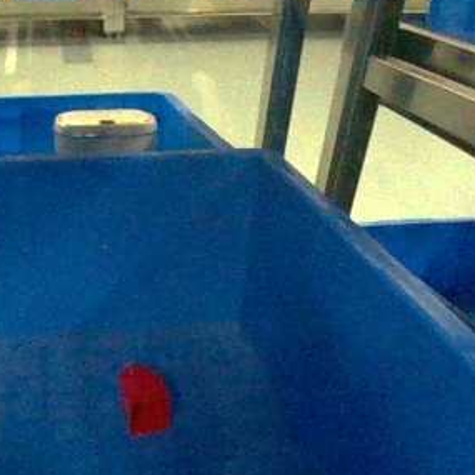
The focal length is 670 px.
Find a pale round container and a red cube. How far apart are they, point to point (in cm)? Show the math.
Pale round container: pixel (104, 130), depth ≈ 84.3 cm
Red cube: pixel (145, 399), depth ≈ 50.6 cm
Gap across the image ≈ 31.3 cm
Depth gap = 84.3 - 50.6 = 33.7 cm
Distance = √(gap across the image² + depth gap²) = √(31.3² + 33.7²) = 46.0 cm
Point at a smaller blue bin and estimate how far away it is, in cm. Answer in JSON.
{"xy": [20, 120], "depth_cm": 97.0}
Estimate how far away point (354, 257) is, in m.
0.410
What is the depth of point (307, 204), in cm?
48.5
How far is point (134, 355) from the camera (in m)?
0.613
